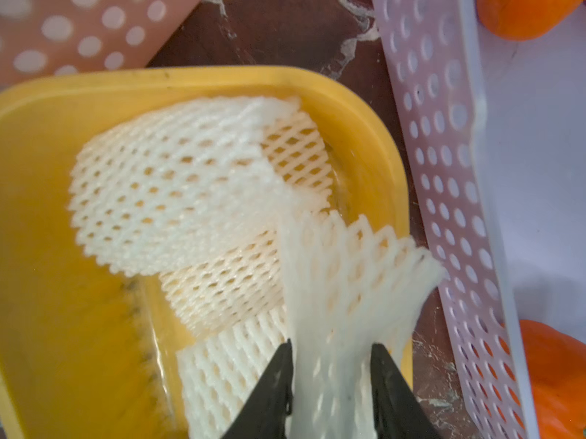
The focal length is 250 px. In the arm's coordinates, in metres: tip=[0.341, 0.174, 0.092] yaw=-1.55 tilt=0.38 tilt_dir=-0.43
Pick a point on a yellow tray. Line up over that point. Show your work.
Yellow tray: at (78, 377)
Where the gripper would land: (331, 357)
Error right in the picture: about -0.116 m
Error up in the picture: about -0.025 m
Picture right, in the arm's axes = (cos(yaw), sin(yaw)) = (cos(-1.55), sin(-1.55)) = (0.021, -1.000)
Picture up, in the arm's axes = (-sin(yaw), cos(yaw)) = (1.000, 0.021)
Move = error right * picture right + error up * picture up = -0.116 * (0.021, -1.000) + (-0.025) * (1.000, 0.021) = (-0.027, 0.115) m
New position = tip + move = (0.341, 0.174) + (-0.027, 0.115) = (0.314, 0.289) m
Length of the move = sqrt((-0.027)^2 + 0.115^2) = 0.118 m
Lined up before moving (within 0.02 m)? 0.118 >= 0.02, so no
